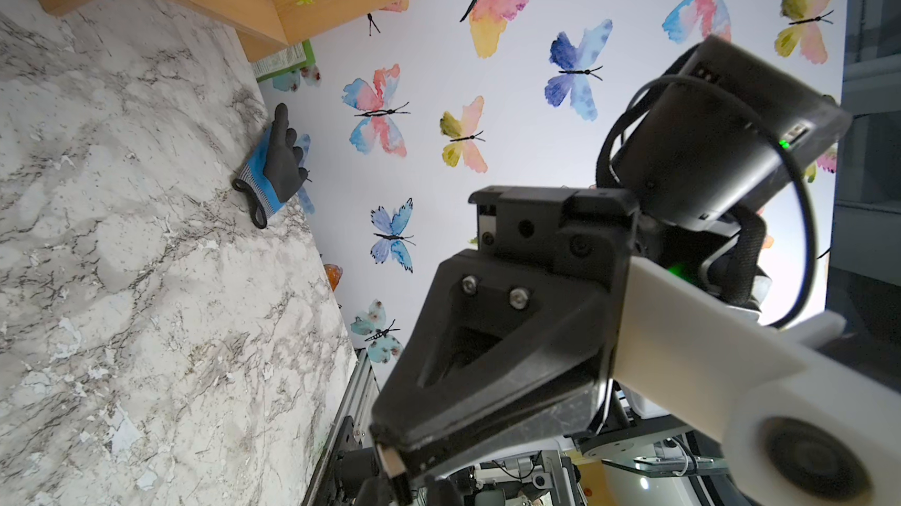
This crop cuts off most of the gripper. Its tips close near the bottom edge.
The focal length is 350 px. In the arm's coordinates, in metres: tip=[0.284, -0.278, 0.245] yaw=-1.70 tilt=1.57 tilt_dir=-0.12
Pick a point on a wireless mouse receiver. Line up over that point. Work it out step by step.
Wireless mouse receiver: at (387, 461)
Spot straight below the gripper: (407, 495)
Offset right in the picture: about -0.019 m
Offset up in the picture: about -0.004 m
Picture right, in the arm's axes = (cos(yaw), sin(yaw)) = (cos(-1.70), sin(-1.70)) = (-0.129, -0.992)
Picture up, in the arm's axes = (-sin(yaw), cos(yaw)) = (0.992, -0.129)
Move = offset right * picture right + offset up * picture up = -0.019 * (-0.129, -0.992) + (-0.004) * (0.992, -0.129) = (-0.002, 0.019) m
Target = tip + move = (0.284, -0.278) + (-0.002, 0.019) = (0.282, -0.259) m
Length of the move = sqrt((-0.002)^2 + 0.019^2) = 0.019 m
Lined up before moving (within 0.02 m)? 0.019 < 0.02, so yes
